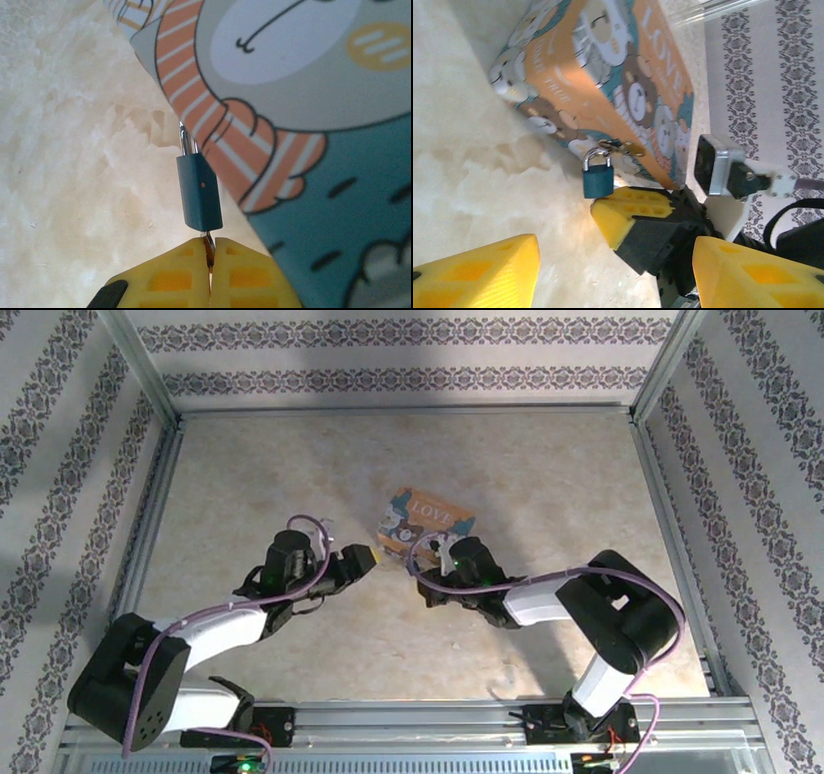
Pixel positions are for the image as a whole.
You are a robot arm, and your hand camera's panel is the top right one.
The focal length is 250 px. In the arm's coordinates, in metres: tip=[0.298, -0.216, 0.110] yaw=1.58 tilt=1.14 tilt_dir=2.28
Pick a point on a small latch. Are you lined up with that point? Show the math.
Small latch: pixel (621, 147)
Going straight down, the gripper lands at: (472, 229)
Gap right in the image ≈ 0.071 m
Gap up in the image ≈ 0.055 m
Image right, in the arm's axes = (cos(yaw), sin(yaw)) = (cos(1.58), sin(1.58)) = (-0.009, 1.000)
Image up, in the arm's axes = (-sin(yaw), cos(yaw)) = (-1.000, -0.009)
Move = gap right * image right + gap up * image up = 0.071 * (-0.009, 1.000) + 0.055 * (-1.000, -0.009) = (-0.056, 0.071) m
Target = tip + move = (0.298, -0.216) + (-0.056, 0.071) = (0.242, -0.145) m
Distance to move = sqrt((-0.056)^2 + 0.071^2) = 0.090 m
Lined up (within 0.02 m)? 0.090 >= 0.02, so no
